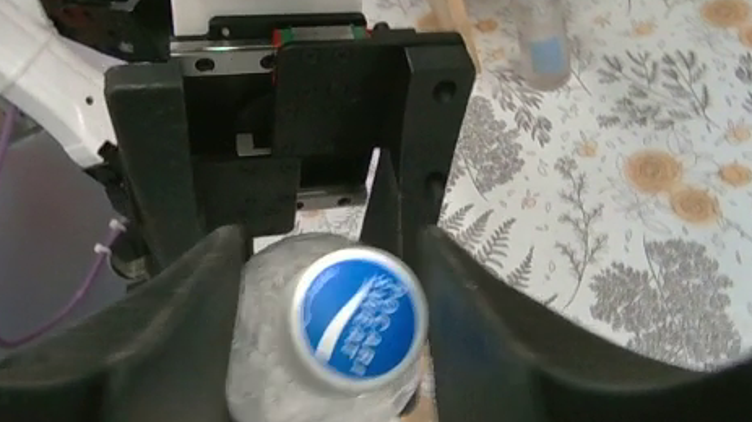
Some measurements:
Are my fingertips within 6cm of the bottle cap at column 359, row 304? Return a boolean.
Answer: True
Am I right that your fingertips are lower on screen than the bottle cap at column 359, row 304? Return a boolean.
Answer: False
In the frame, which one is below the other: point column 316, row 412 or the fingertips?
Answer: Point column 316, row 412
